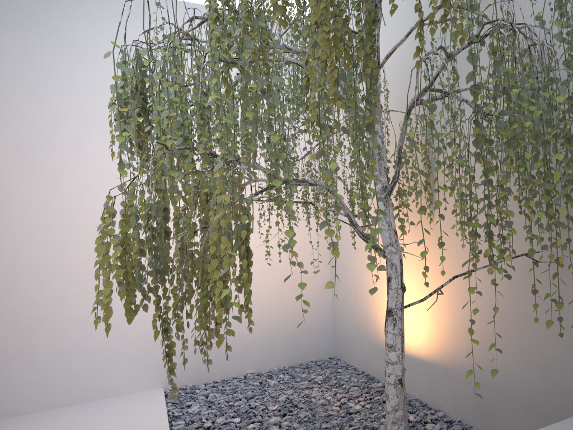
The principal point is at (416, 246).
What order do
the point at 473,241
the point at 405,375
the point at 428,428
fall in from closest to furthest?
the point at 473,241
the point at 428,428
the point at 405,375

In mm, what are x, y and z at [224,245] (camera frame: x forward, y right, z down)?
(1317, -546, -4)

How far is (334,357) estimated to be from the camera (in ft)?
14.9

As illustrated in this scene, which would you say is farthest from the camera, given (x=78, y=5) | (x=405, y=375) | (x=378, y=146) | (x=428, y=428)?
(x=78, y=5)

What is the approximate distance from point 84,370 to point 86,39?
2537 mm

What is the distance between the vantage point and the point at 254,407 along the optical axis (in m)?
3.30

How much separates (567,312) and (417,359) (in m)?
1.40

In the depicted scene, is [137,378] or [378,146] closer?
[378,146]

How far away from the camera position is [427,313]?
303 centimetres

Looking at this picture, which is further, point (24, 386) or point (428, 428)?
point (24, 386)

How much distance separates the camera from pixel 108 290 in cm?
128

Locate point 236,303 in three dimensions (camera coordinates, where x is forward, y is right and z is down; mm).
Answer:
(1272, -489, 154)

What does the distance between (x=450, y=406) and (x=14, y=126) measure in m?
3.68

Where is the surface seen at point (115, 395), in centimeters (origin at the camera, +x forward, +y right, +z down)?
(368, -235, 116)

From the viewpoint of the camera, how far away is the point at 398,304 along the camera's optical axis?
225 cm

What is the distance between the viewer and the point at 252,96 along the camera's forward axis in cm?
257

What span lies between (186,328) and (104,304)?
2.93 m

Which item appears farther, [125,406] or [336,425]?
[125,406]

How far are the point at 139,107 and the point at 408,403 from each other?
2309 mm

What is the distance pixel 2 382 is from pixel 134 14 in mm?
2921

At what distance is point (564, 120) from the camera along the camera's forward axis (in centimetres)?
146

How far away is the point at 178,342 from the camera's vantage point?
390 cm

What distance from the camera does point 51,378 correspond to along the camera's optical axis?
3480mm
